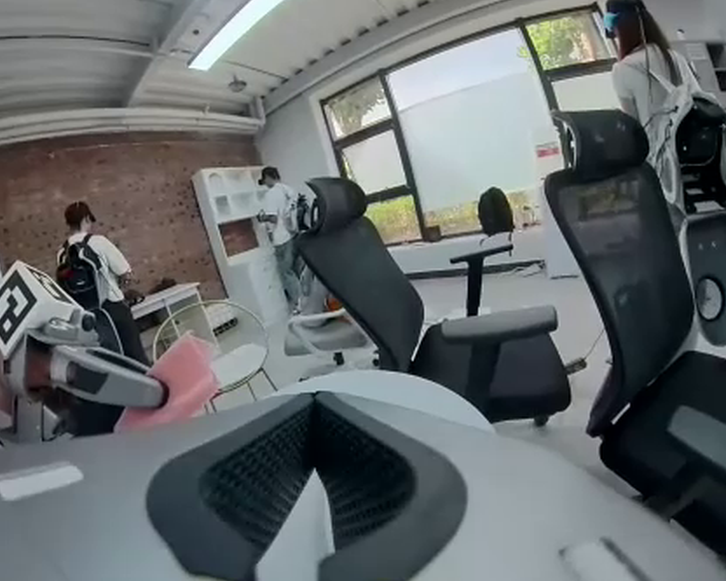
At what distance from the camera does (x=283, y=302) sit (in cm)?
314.3

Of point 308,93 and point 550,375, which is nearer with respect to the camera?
point 550,375

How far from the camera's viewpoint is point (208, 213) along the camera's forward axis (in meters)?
2.717

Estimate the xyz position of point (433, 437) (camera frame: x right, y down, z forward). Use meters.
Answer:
(0.023, 0.046, 0.077)

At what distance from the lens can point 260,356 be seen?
3.835 feet

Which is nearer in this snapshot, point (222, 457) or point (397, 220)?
point (222, 457)

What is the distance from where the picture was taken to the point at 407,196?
3.266 m

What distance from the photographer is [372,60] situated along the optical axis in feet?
8.072

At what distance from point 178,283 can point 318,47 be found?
3310 millimetres

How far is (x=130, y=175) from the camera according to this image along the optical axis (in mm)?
1969

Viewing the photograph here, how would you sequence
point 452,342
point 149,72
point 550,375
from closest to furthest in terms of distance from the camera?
1. point 452,342
2. point 550,375
3. point 149,72

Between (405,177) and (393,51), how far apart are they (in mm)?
1545

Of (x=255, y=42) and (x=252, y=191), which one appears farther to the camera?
(x=252, y=191)

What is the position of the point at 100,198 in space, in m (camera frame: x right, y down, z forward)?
(-2.617, -0.884, 1.722)

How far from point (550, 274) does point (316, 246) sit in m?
2.512

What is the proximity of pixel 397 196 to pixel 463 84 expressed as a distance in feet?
5.230

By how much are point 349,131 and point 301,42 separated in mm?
1330

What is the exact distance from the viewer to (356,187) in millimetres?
936

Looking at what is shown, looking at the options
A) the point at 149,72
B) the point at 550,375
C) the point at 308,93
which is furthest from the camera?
the point at 308,93

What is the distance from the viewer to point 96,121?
1.396 metres

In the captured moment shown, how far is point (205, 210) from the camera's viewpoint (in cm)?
272.5

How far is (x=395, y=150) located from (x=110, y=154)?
340.3cm

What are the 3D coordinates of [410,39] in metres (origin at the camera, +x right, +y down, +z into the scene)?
(0.665, -2.786, 2.197)
